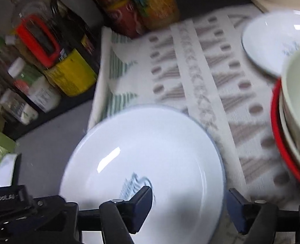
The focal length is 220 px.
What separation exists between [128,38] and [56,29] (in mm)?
165

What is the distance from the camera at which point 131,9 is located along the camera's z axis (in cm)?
41.4

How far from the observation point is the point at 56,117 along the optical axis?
0.430 metres

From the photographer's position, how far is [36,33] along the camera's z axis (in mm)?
296

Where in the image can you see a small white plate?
(283, 38)

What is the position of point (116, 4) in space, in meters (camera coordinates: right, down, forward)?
(-0.076, -0.238, 0.394)

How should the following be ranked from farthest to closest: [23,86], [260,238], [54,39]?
[23,86], [54,39], [260,238]

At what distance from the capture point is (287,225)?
71mm

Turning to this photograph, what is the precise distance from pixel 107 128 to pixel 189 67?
16.0 cm

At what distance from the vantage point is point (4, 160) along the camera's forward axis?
41.8 centimetres

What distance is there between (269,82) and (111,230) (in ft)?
0.896

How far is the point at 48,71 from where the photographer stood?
1.129 ft

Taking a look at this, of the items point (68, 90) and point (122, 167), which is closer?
point (122, 167)

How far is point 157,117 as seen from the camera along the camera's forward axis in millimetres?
246

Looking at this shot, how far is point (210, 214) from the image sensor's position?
165 mm

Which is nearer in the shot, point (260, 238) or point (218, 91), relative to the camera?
point (260, 238)

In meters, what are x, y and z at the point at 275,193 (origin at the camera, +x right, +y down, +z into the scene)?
(0.127, 0.074, 0.187)

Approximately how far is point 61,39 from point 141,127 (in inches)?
8.32
